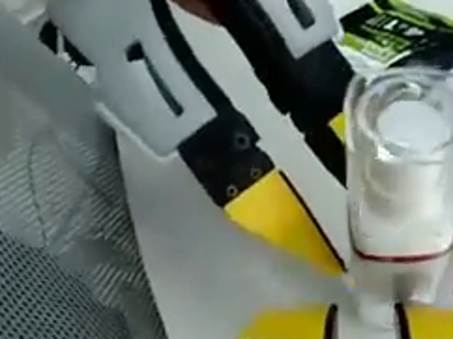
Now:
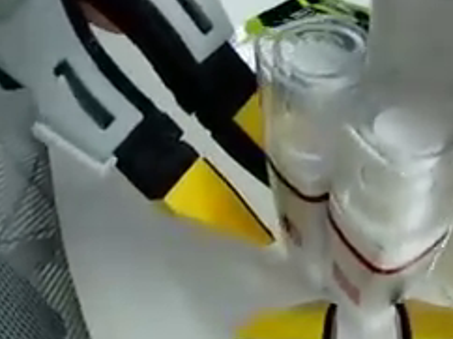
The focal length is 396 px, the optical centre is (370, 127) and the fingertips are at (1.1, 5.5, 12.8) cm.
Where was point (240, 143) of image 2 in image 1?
[332, 150]
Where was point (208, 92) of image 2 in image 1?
[305, 92]
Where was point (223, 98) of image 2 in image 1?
[320, 100]
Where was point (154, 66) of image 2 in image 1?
[248, 59]
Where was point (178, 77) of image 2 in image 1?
[274, 73]
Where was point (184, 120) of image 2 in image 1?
[269, 122]
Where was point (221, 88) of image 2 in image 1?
[319, 89]
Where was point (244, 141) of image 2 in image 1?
[336, 149]
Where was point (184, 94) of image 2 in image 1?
[278, 92]
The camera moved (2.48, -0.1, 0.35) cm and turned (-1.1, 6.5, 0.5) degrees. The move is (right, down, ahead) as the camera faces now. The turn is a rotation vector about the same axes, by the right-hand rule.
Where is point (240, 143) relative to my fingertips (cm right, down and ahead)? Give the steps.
Match in image 1: (332, 150)
Lens distortion: too large to triangulate
Depth ~ 14.6 cm
Right of the camera ~ -5.0 cm
Down from the camera ~ 0.6 cm
Offset = (right, down, depth) - fingertips = (-5.0, 0.6, 14.6) - (1.1, 5.5, 12.8) = (-6.1, -4.9, 1.8) cm
If I closed now, would that point be between the fingertips? no
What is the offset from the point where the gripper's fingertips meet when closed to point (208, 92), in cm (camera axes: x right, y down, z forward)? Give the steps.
Match in image 1: (305, 92)
Lens distortion: too large to triangulate
Depth ~ 13.3 cm
Right of the camera ~ -5.8 cm
Down from the camera ~ -1.2 cm
Offset = (right, down, depth) - fingertips = (-5.8, -1.2, 13.3) - (1.1, 5.5, 12.8) = (-6.9, -6.7, 0.5) cm
If I closed now, would that point be between the fingertips? no
